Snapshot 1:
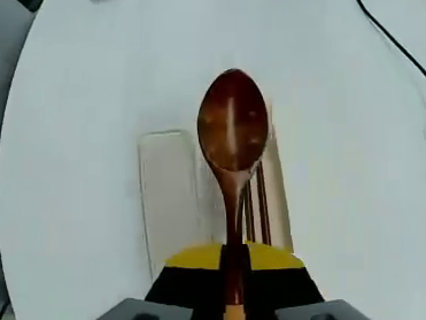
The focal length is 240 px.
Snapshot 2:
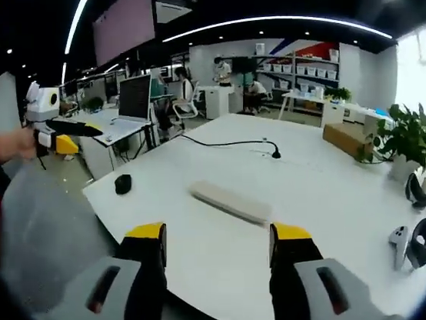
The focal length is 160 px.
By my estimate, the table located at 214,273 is 10.2in from the camera.
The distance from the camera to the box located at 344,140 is 24.6in.
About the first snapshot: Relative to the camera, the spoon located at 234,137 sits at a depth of 5.3in.
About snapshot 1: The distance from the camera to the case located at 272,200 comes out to 8.0in.
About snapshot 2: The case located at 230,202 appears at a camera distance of 16.8in.
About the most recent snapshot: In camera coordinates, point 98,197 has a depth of 17.7in.
